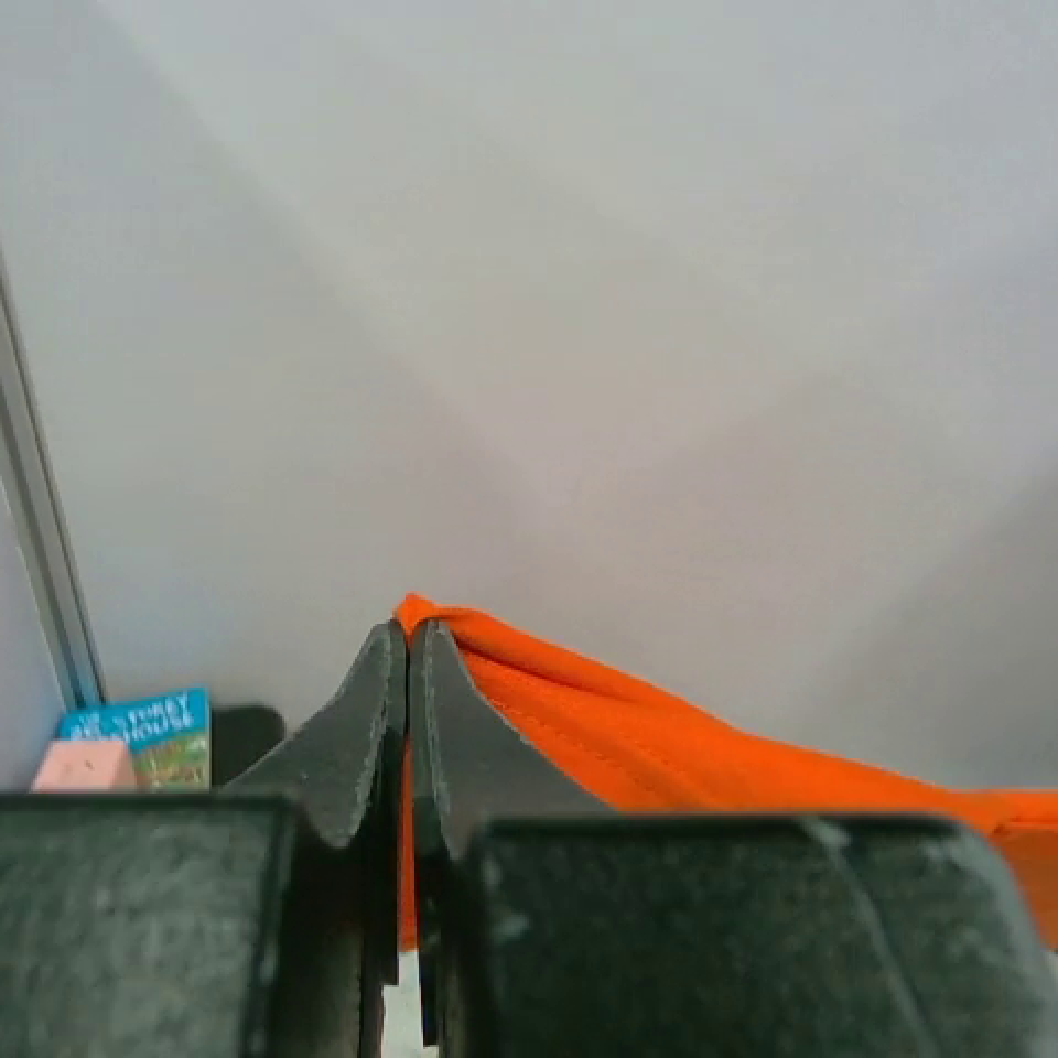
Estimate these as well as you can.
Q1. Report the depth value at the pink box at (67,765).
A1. Along the camera's viewing axis, the pink box at (67,765) is 0.647 metres out.

